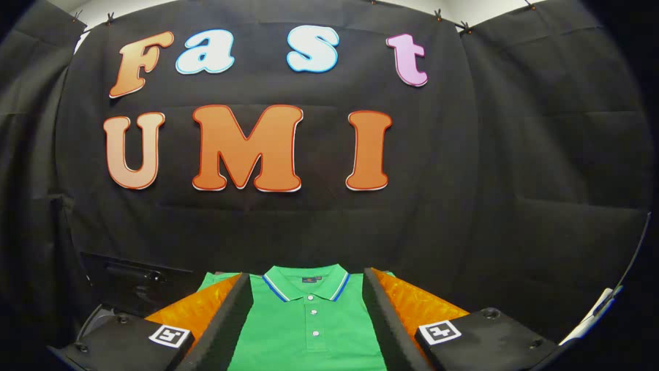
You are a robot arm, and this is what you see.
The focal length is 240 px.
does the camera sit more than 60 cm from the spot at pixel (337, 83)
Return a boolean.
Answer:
True
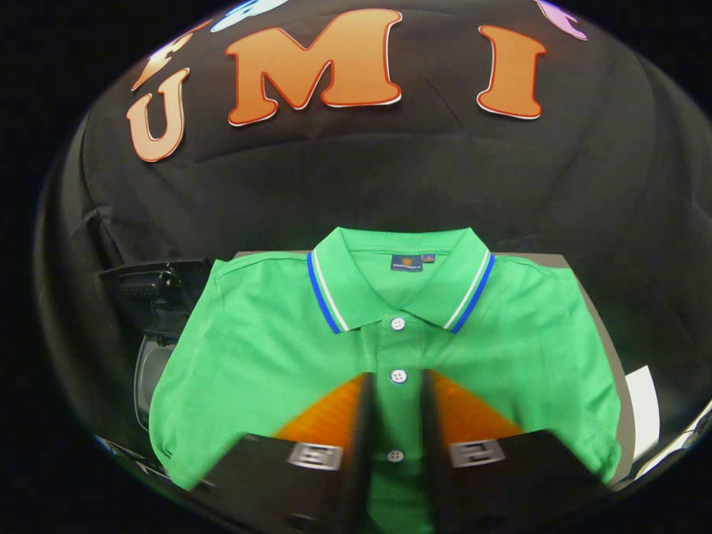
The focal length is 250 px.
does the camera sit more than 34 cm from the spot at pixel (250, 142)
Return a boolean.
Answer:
True
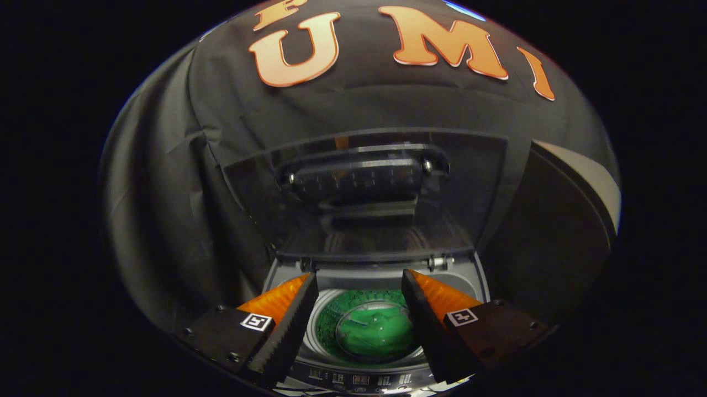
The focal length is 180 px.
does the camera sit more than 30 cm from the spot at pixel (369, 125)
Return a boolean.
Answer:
True
